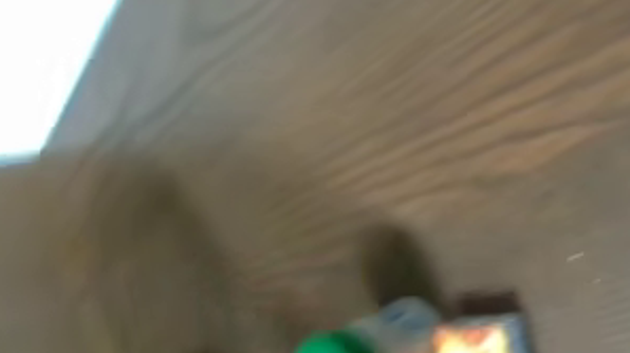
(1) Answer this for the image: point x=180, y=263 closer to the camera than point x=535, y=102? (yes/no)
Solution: no
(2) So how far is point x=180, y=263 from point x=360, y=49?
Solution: about 35.9 centimeters
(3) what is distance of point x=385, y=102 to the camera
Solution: about 43.7 centimeters
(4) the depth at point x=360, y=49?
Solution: about 44.7 centimeters
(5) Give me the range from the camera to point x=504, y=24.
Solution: about 35.3 centimeters
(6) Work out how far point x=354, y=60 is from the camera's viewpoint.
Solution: about 45.3 centimeters
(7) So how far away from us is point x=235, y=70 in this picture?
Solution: about 57.1 centimeters
